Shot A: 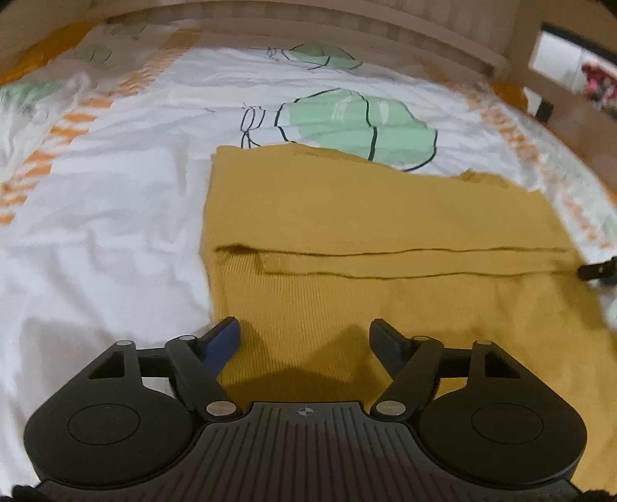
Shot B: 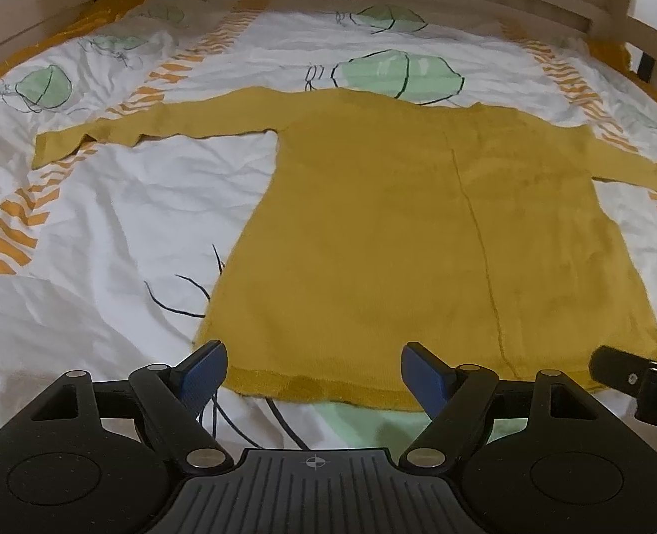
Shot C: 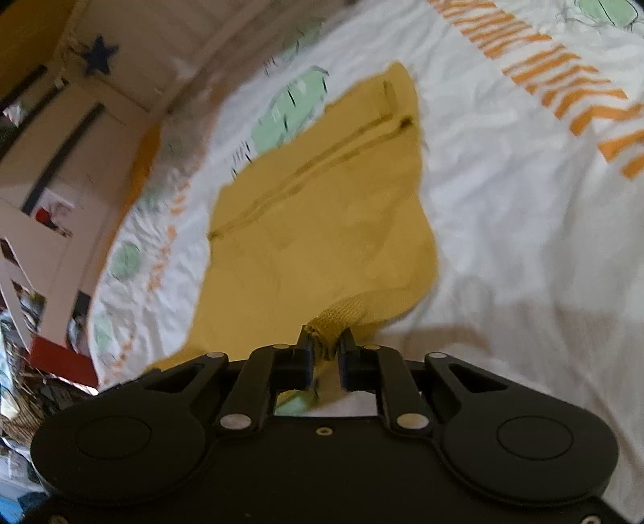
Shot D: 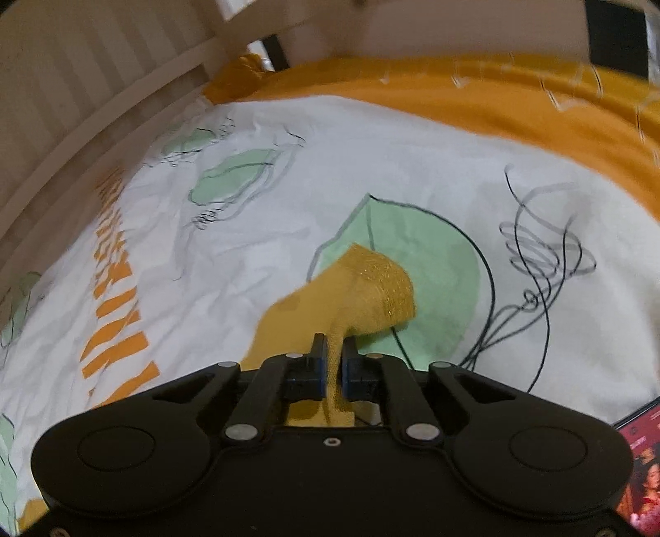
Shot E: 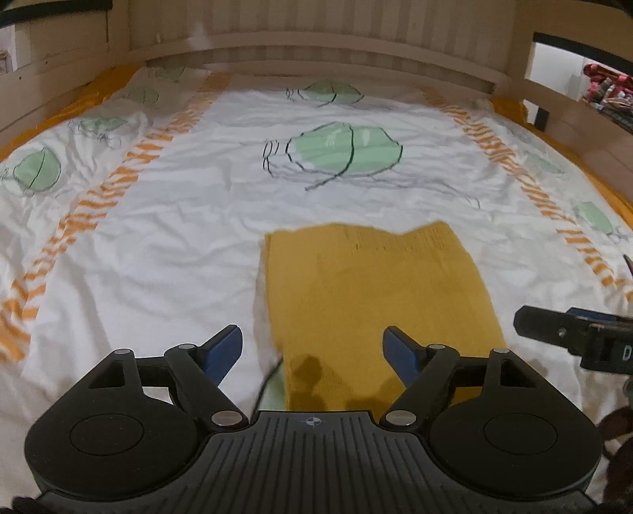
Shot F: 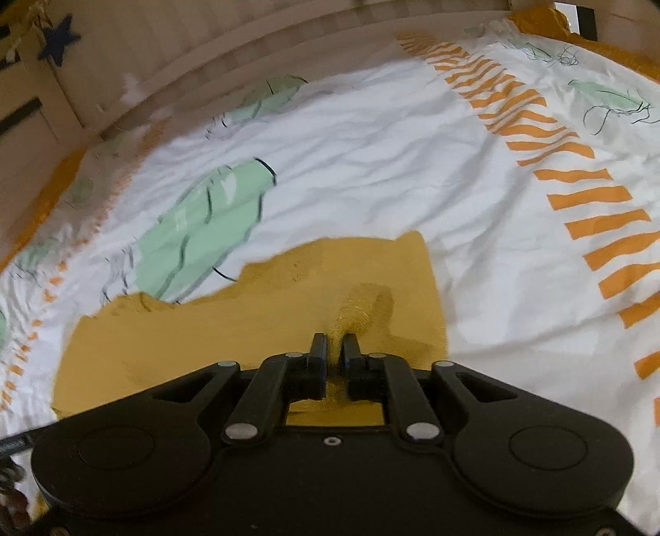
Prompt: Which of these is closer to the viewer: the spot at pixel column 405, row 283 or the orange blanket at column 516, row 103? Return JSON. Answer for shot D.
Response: {"value": "spot at pixel column 405, row 283"}

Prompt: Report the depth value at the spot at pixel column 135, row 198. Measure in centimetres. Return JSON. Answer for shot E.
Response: {"value_cm": 39.0}

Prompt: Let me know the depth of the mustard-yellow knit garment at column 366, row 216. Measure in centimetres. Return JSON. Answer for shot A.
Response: {"value_cm": 21.6}

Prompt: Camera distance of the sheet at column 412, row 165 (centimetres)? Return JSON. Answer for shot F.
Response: {"value_cm": 28.2}

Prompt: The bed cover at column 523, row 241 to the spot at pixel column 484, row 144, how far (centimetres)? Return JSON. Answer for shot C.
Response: {"value_cm": 10.6}

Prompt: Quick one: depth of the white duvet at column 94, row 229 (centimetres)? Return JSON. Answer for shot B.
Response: {"value_cm": 28.7}

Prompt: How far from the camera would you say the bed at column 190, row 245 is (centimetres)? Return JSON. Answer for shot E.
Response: {"value_cm": 32.0}

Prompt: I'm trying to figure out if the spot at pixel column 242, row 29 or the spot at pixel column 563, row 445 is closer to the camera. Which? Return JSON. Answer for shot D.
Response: {"value": "spot at pixel column 563, row 445"}

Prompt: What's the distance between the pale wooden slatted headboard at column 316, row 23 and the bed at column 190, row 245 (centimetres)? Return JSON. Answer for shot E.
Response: {"value_cm": 118.8}

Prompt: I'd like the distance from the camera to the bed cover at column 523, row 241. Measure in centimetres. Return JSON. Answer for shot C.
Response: {"value_cm": 17.7}

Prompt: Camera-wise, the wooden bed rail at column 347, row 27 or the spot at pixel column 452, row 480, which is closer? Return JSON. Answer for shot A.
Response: {"value": "spot at pixel column 452, row 480"}

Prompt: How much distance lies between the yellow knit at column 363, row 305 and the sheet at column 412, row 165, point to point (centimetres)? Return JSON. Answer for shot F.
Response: {"value_cm": 18.5}

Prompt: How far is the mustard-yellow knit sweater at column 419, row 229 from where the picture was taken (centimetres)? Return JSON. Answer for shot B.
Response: {"value_cm": 31.2}

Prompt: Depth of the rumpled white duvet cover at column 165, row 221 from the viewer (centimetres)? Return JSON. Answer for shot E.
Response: {"value_cm": 34.6}

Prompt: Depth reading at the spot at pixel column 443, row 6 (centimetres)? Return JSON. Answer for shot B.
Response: {"value_cm": 101.2}

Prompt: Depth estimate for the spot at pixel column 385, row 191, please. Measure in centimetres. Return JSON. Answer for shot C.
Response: {"value_cm": 28.1}

